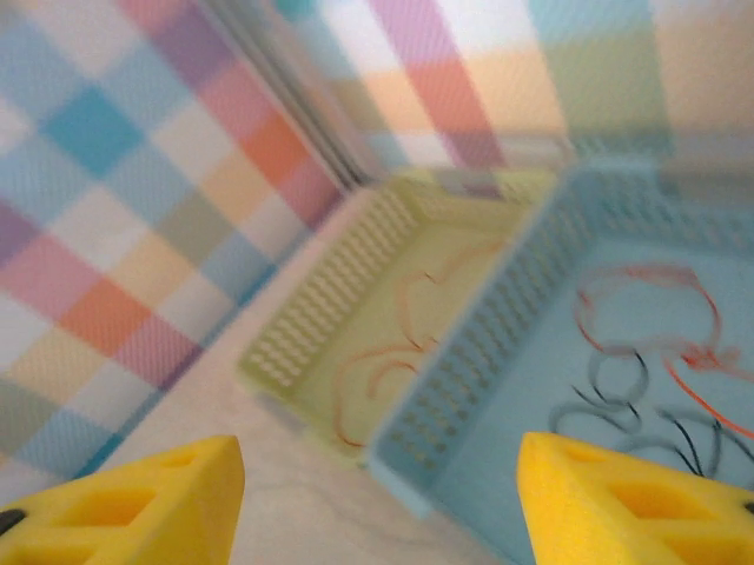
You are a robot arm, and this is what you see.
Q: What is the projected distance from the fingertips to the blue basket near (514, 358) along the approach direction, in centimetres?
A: About 24.3cm along the axis.
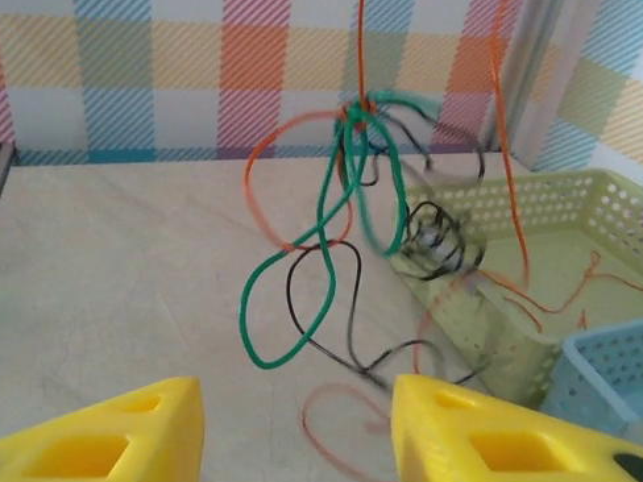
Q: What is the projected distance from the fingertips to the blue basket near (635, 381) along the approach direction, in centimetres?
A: About 23.4cm along the axis.
